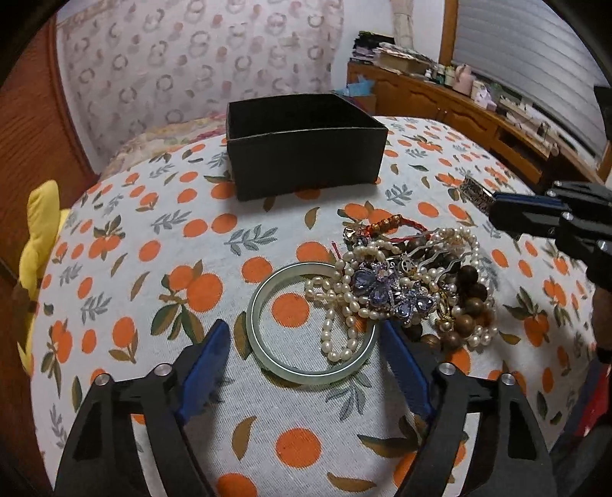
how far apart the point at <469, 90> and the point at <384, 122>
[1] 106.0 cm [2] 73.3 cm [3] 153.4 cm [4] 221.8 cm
3
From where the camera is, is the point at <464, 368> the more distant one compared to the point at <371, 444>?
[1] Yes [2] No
1
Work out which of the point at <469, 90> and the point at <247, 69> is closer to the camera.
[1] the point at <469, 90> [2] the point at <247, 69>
1
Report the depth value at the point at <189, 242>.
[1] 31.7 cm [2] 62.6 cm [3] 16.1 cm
3
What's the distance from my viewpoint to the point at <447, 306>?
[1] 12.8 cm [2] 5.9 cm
1
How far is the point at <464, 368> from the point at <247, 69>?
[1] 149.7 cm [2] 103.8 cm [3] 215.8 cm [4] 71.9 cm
3
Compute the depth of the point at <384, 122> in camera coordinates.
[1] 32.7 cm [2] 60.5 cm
1
